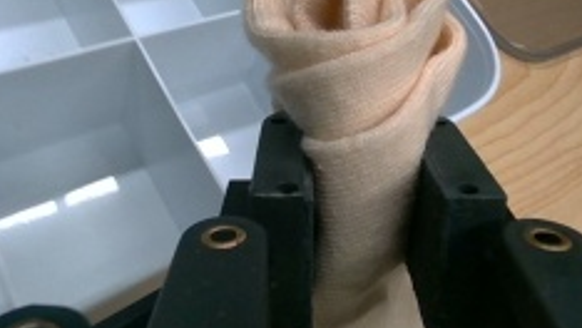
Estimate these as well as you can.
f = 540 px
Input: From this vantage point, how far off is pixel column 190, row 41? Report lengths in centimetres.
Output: 19.8 cm, roughly.
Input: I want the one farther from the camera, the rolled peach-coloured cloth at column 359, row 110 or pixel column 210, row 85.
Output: Pixel column 210, row 85.
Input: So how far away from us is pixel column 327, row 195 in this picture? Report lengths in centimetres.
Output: It's 8.6 cm away.
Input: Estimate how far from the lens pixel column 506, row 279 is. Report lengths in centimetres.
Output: That's 6.9 cm.
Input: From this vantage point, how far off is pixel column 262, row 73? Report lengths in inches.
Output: 9.6 in.
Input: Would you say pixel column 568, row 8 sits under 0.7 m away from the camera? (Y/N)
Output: Y
